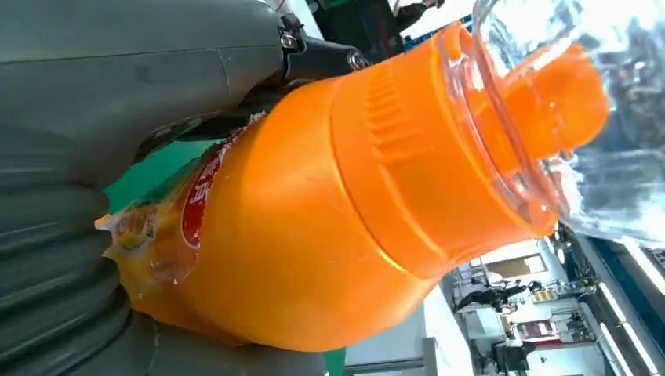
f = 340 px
<question>depth of pixel (188, 155)
Answer in cm.</question>
<answer>48.8 cm.</answer>
<question>How far into the scene is pixel (116, 197), counting from the camera? Answer in cm.</question>
<answer>37.3 cm.</answer>
<question>How far away does pixel (179, 160) sit from the point where this was shot? Answer in cm.</question>
<answer>46.8 cm.</answer>
<question>I want to know how far pixel (179, 160) is from pixel (188, 155). Answer in cm.</question>
<answer>2.3 cm.</answer>
